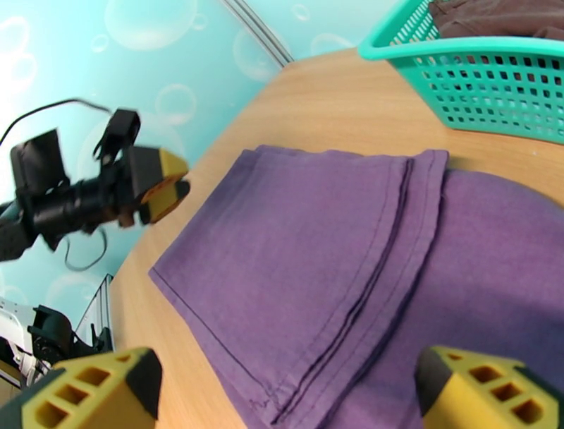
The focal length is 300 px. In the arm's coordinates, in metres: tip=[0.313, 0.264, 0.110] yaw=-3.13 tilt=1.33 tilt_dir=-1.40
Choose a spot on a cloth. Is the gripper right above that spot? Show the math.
Cloth: pixel (273, 272)
Where the gripper would land: (378, 400)
Error right in the picture ≈ -0.080 m
Error up in the picture ≈ 0.130 m
Picture right, in the arm's axes = (cos(yaw), sin(yaw)) = (cos(-3.13), sin(-3.13)) = (-1.000, -0.012)
Picture up, in the arm's axes = (-sin(yaw), cos(yaw)) = (0.012, -1.000)
Move = error right × picture right + error up × picture up = -0.080 × (-1.000, -0.012) + 0.130 × (0.012, -1.000) = (0.082, -0.129) m
Goal = tip + move = (0.313, 0.264) + (0.082, -0.129) = (0.395, 0.135) m
Distance to move = √(0.082² + (-0.129)²) = 0.153 m
Lined up (within 0.02 m)? 0.153 ≥ 0.02, so no
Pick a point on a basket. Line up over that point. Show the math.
Basket: pixel (498, 85)
Where the gripper would land: (378, 400)
Error right in the picture ≈ 0.152 m
Error up in the picture ≈ 0.135 m
Picture right, in the arm's axes = (cos(yaw), sin(yaw)) = (cos(-3.13), sin(-3.13)) = (-1.000, -0.012)
Picture up, in the arm's axes = (-sin(yaw), cos(yaw)) = (0.012, -1.000)
Move = error right × picture right + error up × picture up = 0.152 × (-1.000, -0.012) + 0.135 × (0.012, -1.000) = (-0.150, -0.137) m
Goal = tip + move = (0.313, 0.264) + (-0.150, -0.137) = (0.163, 0.127) m
Distance to move = √((-0.150)² + (-0.137)²) = 0.203 m
Lined up before the move (within 0.02 m)? 0.203 ≥ 0.02, so no
